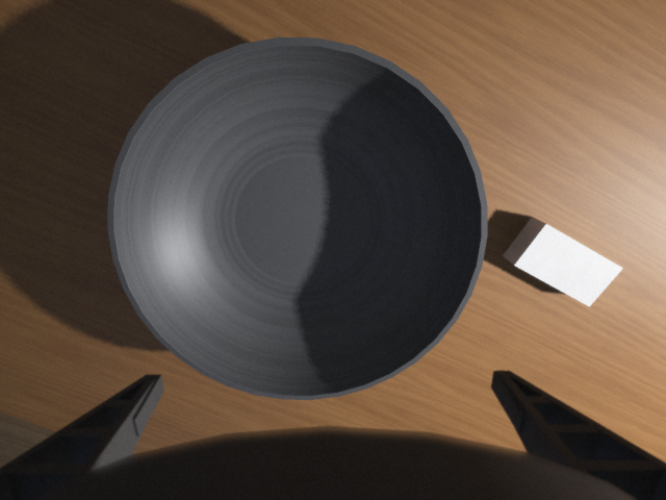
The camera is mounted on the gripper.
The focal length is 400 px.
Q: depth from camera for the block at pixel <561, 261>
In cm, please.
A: Close to 24 cm.
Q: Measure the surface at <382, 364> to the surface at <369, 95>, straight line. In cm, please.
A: Roughly 15 cm.
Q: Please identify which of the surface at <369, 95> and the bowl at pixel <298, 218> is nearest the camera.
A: The surface at <369, 95>, it seems.
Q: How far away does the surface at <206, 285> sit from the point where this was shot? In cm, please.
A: 24 cm, roughly.
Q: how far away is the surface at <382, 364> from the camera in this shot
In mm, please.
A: Approximately 233 mm.
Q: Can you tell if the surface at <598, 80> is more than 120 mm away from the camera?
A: yes
